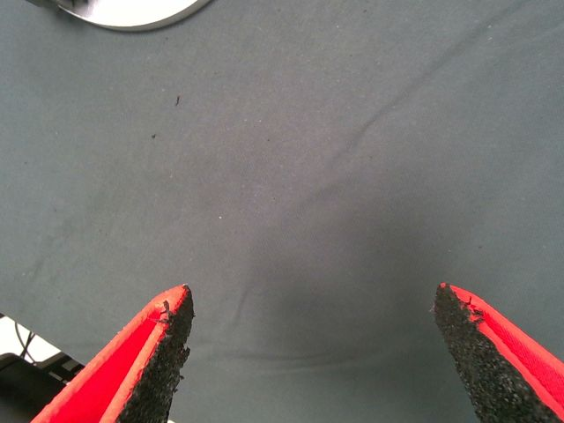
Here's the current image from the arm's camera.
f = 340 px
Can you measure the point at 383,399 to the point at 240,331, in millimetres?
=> Approx. 90 millimetres
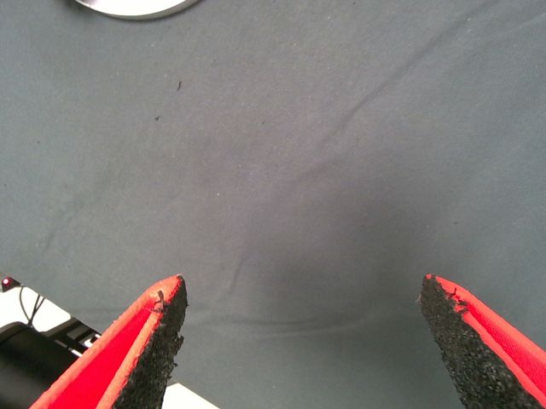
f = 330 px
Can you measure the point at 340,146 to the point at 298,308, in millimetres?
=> Approx. 101 millimetres
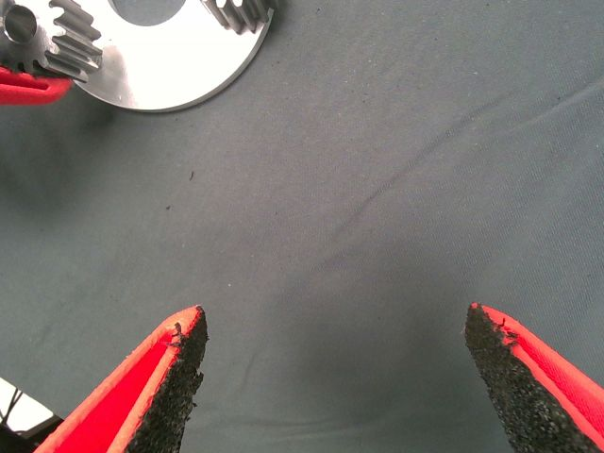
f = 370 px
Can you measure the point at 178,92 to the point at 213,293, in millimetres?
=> Approx. 110 millimetres
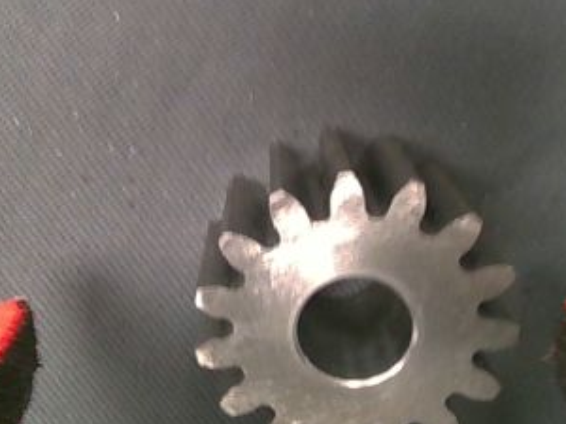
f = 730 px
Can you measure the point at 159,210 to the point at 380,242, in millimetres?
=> Approx. 39 millimetres
